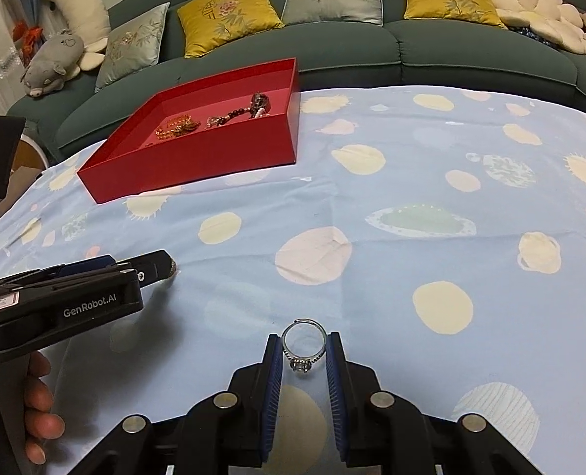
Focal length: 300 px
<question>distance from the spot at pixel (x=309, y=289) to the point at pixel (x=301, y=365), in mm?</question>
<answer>I'd say 48 mm.</answer>
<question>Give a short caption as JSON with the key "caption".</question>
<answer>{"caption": "A robotic gripper reaching toward a small silver ring on a spotted tablecloth"}</answer>
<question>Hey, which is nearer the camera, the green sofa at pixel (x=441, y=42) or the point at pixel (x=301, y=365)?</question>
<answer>Going with the point at pixel (x=301, y=365).</answer>
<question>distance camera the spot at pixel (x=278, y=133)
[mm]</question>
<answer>Maybe 249 mm.</answer>
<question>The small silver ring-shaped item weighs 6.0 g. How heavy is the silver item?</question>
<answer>6.0 g</answer>
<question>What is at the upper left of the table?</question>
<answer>It is an open red box with some jewelry inside.</answer>
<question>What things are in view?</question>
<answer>A red box with jewelry in it, a small silver ring-shaped item, a spotted light blue tablecloth, black gripper parts, a hand, a green sofa, cushions and plush toys are in view.</answer>
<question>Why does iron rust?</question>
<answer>Iron rusts because it reacts with oxygen and water to form iron oxides.</answer>
